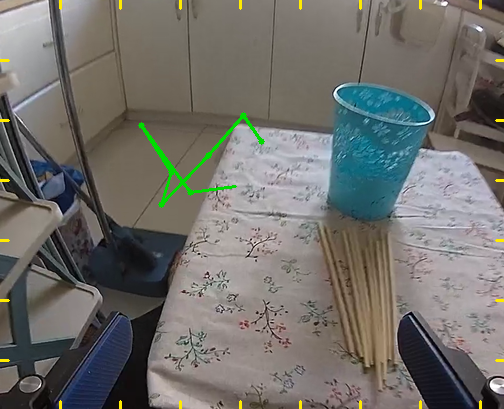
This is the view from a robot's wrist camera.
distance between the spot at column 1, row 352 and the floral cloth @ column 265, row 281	12.0 inches.
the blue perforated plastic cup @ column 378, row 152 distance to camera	14.7 inches.
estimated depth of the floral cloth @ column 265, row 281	14.3 inches.
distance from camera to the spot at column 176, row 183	49.4 inches.
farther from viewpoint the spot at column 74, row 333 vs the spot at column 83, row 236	The spot at column 83, row 236.
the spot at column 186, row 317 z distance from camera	12.5 inches.
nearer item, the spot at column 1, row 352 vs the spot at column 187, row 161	The spot at column 1, row 352.
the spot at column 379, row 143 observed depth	14.4 inches.
